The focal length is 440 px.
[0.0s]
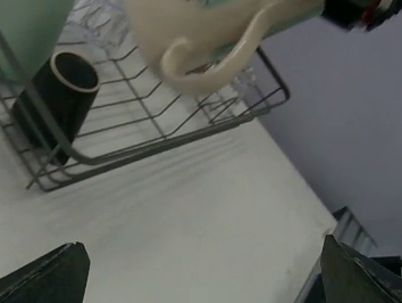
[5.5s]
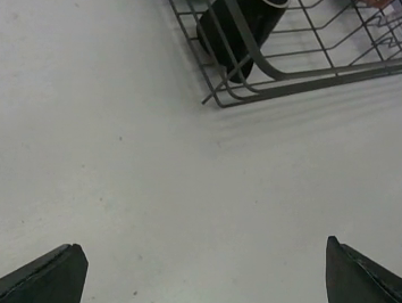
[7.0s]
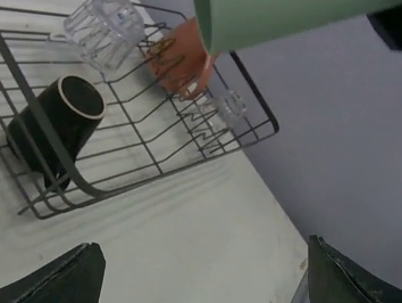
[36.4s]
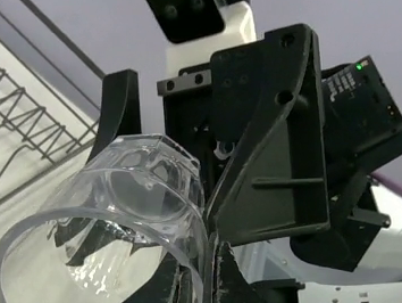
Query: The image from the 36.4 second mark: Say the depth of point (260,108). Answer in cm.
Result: 20
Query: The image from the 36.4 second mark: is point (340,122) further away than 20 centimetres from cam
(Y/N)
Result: Y
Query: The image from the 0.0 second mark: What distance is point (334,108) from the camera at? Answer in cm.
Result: 78
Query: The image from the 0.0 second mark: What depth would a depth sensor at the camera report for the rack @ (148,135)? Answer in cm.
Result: 59
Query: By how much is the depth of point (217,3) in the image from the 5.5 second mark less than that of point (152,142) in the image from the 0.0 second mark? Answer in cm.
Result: 15
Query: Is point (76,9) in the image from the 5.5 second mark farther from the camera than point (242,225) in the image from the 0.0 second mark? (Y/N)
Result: N
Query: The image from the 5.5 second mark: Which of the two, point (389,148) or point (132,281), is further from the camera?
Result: point (389,148)
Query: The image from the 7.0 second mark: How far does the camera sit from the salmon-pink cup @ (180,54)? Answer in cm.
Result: 63
